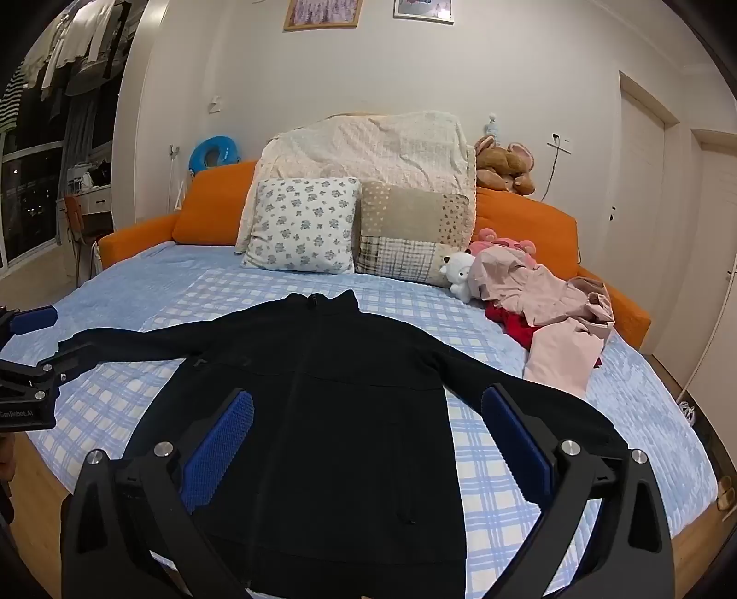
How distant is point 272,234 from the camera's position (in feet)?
3.078

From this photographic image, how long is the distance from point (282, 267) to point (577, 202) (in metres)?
1.554

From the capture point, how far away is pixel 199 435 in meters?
0.073

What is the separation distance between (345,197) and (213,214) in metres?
0.627

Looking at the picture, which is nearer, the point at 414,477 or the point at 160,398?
the point at 414,477

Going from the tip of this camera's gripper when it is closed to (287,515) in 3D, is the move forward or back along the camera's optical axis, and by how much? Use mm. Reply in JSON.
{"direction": "forward", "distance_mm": 113}

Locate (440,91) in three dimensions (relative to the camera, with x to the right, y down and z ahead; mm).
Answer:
(356, -1058, 1071)

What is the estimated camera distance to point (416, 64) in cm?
102.0

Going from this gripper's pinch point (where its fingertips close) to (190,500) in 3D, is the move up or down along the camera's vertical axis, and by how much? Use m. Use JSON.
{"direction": "down", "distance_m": 0.019}

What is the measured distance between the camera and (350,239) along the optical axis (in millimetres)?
1012

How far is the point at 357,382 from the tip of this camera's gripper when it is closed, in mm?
343

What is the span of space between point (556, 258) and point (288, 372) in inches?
44.17

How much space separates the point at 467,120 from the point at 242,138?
1.216 metres

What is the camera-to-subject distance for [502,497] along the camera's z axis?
28.2 cm

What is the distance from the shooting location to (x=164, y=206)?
1321 mm

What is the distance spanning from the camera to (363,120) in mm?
1140

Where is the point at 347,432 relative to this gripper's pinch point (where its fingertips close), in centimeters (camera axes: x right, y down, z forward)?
(-3.1, 14.1, 23.9)

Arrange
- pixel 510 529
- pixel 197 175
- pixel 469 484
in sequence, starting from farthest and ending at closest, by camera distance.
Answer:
1. pixel 197 175
2. pixel 469 484
3. pixel 510 529

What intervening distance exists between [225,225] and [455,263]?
0.964 meters

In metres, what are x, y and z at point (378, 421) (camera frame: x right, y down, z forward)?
(0.014, 0.169, 0.392)

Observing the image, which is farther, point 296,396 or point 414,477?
point 296,396

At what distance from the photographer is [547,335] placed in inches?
22.81

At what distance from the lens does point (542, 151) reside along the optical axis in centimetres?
111.0

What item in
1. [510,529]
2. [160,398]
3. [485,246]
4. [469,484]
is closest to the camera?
[510,529]

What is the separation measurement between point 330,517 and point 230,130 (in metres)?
1.790

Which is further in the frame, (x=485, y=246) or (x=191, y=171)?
(x=191, y=171)

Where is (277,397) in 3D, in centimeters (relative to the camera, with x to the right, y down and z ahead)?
(-14.1, 14.2, 40.9)
